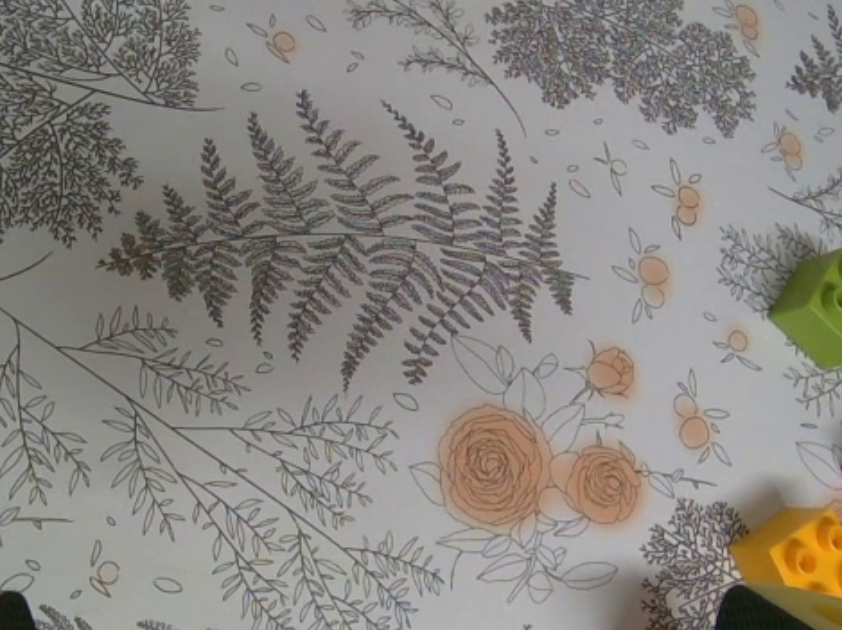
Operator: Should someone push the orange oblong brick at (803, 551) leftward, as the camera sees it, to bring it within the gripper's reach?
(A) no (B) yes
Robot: B
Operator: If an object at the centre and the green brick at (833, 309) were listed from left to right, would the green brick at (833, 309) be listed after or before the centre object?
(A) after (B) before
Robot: A
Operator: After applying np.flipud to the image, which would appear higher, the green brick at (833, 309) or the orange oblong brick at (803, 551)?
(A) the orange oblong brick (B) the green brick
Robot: A
